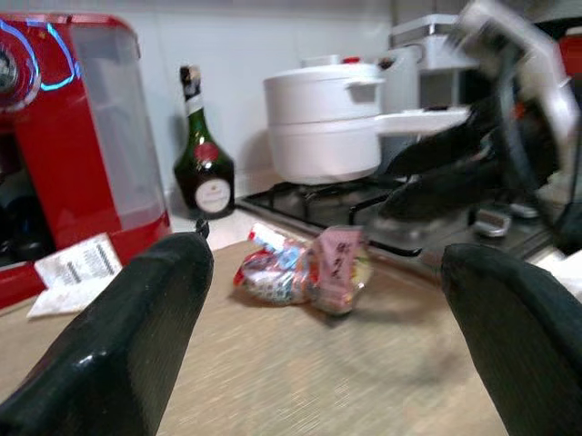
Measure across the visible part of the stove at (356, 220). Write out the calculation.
Real span ≈ 44.9 cm
Endpoints: (238, 205), (547, 245)
Span in the image = √((547 − 238)² + (245 − 205)²) = 312 px
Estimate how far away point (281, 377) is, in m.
0.244
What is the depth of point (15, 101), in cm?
34.4
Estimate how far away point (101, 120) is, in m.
0.391
